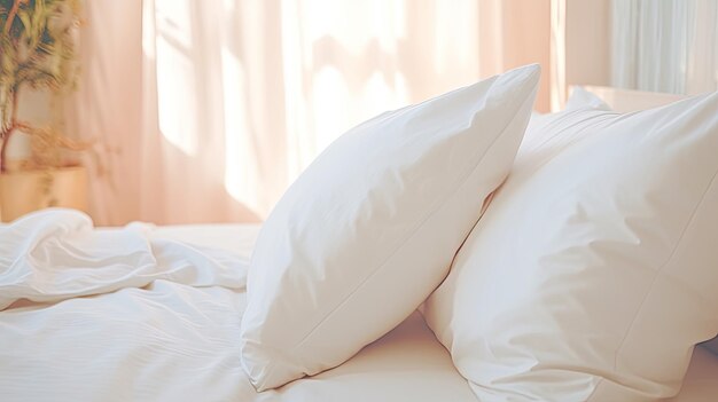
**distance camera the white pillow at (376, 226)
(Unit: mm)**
1954

